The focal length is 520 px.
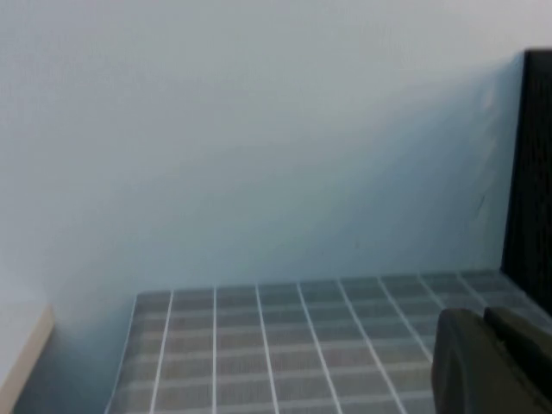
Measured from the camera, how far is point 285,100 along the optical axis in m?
0.560

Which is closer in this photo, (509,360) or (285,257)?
(509,360)

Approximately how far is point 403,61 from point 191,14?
22.6cm

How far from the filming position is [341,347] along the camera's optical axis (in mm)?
512

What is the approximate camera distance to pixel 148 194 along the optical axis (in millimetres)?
580

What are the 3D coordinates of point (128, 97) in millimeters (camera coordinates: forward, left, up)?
(540, 149, 121)

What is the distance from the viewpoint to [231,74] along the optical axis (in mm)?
544

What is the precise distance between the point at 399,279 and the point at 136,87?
1.243ft

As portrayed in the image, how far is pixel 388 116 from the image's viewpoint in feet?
1.904

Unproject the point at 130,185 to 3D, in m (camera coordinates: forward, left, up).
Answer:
(0.574, 0.156, 0.031)

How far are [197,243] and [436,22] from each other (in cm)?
35.6

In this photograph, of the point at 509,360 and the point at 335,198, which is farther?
the point at 335,198

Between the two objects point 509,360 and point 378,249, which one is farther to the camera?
point 378,249

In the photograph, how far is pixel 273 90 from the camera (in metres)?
0.555

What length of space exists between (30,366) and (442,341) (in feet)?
1.758

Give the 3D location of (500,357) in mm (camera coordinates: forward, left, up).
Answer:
(87, -38, -24)

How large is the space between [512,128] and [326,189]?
224 mm

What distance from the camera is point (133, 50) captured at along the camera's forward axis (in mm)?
524

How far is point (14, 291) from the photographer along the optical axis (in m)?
0.606

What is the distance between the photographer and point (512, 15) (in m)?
0.559

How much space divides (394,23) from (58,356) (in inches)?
21.58
